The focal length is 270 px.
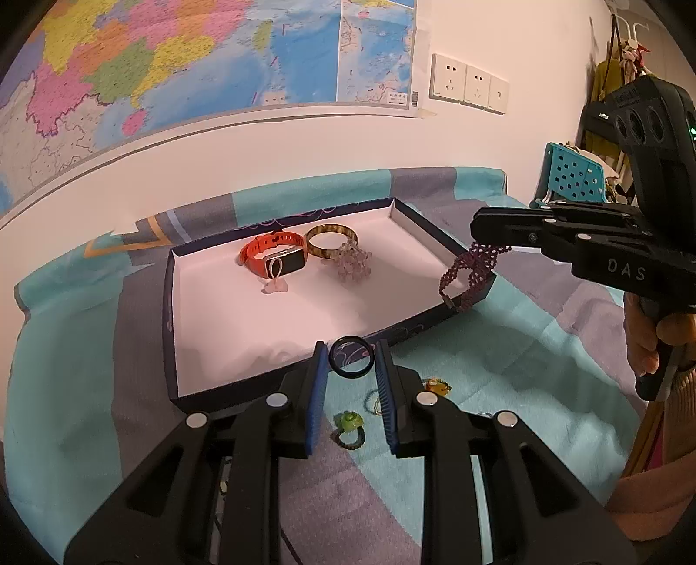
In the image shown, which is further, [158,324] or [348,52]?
[348,52]

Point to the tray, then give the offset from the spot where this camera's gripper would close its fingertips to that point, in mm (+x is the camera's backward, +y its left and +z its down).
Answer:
[171,330], offset (-49, 145, 6)

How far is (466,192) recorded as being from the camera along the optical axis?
0.53m

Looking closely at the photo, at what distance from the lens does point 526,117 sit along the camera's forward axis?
19.92 inches

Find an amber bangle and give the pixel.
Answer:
(331, 239)

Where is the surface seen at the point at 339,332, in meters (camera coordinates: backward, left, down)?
(-0.221, 0.009, 0.043)

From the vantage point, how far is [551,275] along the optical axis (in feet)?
0.99

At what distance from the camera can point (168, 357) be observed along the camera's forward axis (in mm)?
156

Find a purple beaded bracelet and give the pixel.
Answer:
[468,274]

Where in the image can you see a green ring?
[349, 428]

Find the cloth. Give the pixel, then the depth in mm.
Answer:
[500,361], 202 mm

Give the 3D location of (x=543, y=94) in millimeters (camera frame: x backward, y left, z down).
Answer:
(-478, -567, -544)

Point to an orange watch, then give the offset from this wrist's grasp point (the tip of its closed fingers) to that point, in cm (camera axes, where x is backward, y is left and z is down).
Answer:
(274, 256), offset (-12.1, 7.3, -5.8)

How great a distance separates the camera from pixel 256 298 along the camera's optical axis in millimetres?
242

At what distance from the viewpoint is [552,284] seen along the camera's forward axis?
0.29 meters

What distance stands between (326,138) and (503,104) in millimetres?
452

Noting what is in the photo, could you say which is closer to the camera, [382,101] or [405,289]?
[405,289]

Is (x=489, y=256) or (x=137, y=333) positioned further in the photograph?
(x=137, y=333)

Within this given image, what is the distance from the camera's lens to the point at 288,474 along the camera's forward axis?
0.432ft

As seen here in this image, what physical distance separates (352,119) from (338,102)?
0.04 meters

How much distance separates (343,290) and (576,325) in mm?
279

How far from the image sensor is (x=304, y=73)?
0.28 m

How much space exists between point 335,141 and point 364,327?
0.934ft
